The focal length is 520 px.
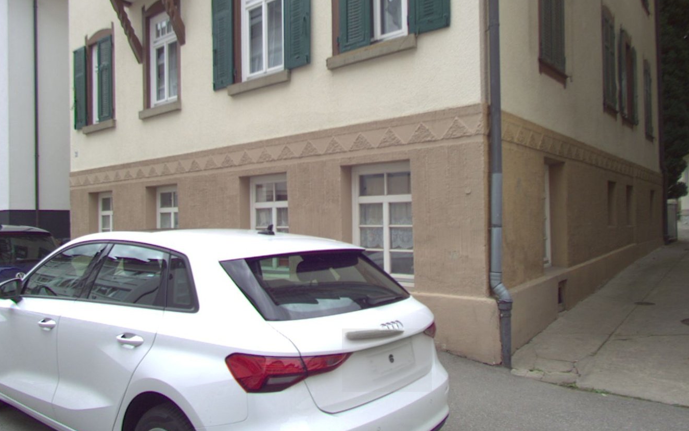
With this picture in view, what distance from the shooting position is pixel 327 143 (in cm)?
648

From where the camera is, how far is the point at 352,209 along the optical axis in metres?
6.50

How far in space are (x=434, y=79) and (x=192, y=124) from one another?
416 cm

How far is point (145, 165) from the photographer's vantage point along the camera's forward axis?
8.88 m

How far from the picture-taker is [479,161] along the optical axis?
533 centimetres

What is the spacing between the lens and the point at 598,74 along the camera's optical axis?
9.35m

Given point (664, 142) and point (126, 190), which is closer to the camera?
point (126, 190)

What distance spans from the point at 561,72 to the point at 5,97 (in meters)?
12.7

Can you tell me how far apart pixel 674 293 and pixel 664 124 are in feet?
27.8

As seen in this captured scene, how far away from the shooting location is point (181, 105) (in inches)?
324

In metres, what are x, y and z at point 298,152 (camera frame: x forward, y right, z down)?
(6.75, -0.61, -0.80)

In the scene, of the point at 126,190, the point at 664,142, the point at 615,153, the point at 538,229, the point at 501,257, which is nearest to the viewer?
the point at 501,257

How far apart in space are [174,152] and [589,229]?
6732 mm

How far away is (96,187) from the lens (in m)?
9.92

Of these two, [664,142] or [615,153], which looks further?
[664,142]

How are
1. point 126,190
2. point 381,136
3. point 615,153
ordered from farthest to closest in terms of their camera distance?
point 615,153 → point 126,190 → point 381,136

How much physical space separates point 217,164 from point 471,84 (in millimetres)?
3994

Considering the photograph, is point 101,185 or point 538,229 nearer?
point 538,229

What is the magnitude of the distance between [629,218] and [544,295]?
600cm

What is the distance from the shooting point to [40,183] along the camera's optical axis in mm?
12979

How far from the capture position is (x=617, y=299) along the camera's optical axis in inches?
318

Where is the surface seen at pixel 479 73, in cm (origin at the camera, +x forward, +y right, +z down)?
(534, 133, -138)

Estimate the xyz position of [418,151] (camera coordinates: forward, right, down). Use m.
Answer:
(5.70, 0.78, -0.67)
